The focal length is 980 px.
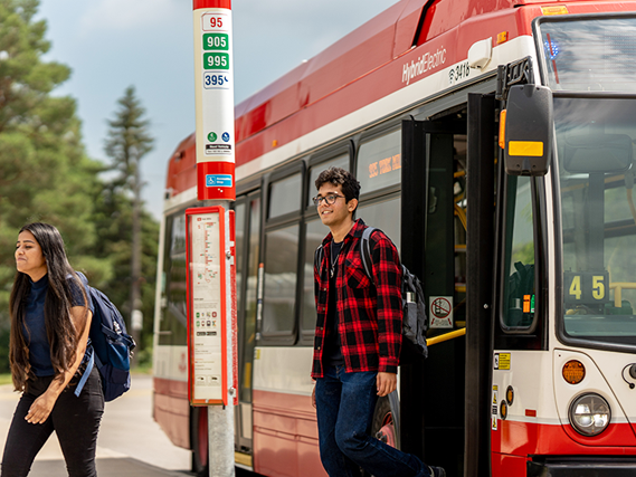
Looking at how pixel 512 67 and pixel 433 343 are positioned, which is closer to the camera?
pixel 512 67

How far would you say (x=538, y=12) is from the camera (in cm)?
486

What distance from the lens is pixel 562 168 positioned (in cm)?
469

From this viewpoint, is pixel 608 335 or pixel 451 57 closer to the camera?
pixel 608 335

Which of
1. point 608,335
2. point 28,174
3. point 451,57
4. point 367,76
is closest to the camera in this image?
point 608,335

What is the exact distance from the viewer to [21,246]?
4.91m

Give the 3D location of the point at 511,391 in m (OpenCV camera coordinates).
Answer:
(0.92, 0.73, 4.68)

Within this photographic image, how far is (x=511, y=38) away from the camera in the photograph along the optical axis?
4.91 meters

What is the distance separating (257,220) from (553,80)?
14.2 feet

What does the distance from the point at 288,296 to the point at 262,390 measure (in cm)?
91

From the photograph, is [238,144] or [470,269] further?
[238,144]

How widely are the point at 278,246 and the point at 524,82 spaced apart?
374 cm

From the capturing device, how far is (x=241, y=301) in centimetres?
884

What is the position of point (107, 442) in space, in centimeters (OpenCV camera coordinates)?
(-311, 303, 1441)

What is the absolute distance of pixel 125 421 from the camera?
61.4ft

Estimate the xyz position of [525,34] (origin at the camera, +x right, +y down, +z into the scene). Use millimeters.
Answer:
(1016, -1000, 4809)

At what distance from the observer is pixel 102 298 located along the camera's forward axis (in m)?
5.14

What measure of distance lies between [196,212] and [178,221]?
6393 millimetres

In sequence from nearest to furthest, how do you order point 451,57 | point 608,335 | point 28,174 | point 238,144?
point 608,335 < point 451,57 < point 238,144 < point 28,174

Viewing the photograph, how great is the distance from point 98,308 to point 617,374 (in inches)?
101

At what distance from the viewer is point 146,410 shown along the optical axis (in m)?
22.4

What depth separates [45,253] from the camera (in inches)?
194

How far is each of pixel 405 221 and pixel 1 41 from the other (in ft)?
129
